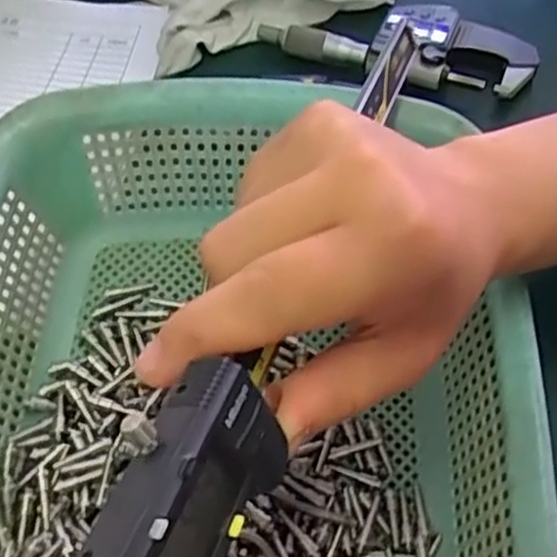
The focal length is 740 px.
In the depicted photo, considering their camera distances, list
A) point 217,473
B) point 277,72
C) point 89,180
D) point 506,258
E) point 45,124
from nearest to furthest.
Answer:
1. point 217,473
2. point 506,258
3. point 45,124
4. point 89,180
5. point 277,72

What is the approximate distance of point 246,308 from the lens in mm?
182

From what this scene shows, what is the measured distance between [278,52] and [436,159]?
231 millimetres

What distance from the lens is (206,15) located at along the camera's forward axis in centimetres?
44.5

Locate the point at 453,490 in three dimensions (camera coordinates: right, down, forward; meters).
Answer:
(0.072, 0.087, 0.301)

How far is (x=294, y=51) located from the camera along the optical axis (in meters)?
0.43

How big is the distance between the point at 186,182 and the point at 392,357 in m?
0.18

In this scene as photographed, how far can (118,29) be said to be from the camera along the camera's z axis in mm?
447

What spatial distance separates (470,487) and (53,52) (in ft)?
1.12

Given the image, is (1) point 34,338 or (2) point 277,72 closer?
(1) point 34,338

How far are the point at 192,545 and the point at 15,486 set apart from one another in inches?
6.60

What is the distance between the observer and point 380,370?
207 millimetres

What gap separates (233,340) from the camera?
0.18 m

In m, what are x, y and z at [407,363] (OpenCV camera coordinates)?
(0.037, 0.024, 0.209)

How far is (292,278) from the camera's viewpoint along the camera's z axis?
0.594 feet

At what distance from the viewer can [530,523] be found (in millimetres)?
240

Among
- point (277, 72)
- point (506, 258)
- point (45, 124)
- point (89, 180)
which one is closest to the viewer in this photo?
point (506, 258)

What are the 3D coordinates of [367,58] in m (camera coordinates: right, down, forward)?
(0.050, -0.123, 0.407)

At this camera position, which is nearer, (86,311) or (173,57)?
(86,311)

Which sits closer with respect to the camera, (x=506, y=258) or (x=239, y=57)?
(x=506, y=258)

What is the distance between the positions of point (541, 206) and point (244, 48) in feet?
0.81

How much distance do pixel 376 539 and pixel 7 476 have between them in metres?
0.15

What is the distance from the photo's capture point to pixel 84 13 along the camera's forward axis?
1.498 ft
